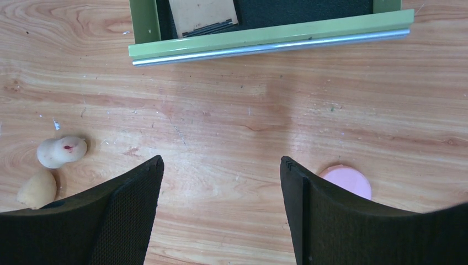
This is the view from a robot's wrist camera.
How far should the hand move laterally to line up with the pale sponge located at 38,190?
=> 24.0 centimeters left
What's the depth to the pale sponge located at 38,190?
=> About 29.9 centimeters
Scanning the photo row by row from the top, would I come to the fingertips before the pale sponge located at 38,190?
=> Yes
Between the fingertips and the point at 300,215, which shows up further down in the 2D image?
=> The point at 300,215
